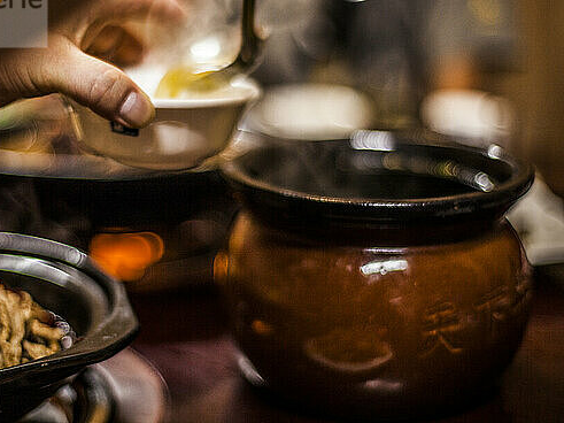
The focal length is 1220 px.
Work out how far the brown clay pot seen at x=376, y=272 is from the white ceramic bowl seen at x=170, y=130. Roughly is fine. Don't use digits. Seventeen centimetres
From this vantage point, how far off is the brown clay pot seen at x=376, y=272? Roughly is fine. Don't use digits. Seventy-eight centimetres
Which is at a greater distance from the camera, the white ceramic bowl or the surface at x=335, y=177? The surface at x=335, y=177
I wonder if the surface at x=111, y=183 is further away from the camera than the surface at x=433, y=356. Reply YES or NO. YES
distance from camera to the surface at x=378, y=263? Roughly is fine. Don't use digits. Seventy-eight centimetres
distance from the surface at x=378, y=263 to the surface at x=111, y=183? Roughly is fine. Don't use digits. Thirty-one centimetres
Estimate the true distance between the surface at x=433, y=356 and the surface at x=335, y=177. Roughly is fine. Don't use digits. Twenty centimetres
